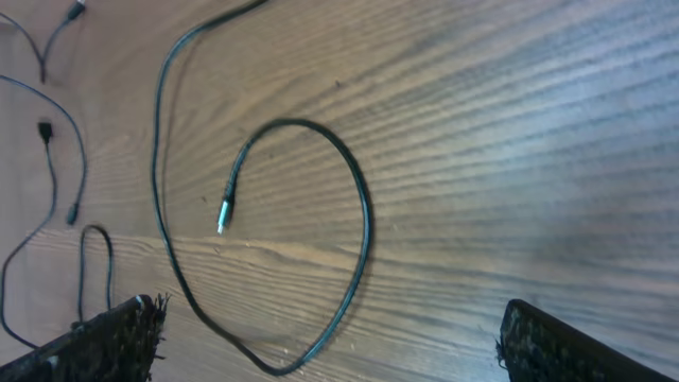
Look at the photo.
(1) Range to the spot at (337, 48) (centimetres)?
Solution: Its depth is about 22.5 centimeters.
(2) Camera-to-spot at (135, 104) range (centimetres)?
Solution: Somewhere near 38.8 centimeters.
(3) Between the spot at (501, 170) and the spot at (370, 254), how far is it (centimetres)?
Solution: Close to 9.1 centimeters.
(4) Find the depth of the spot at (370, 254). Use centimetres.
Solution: Roughly 21.7 centimeters.
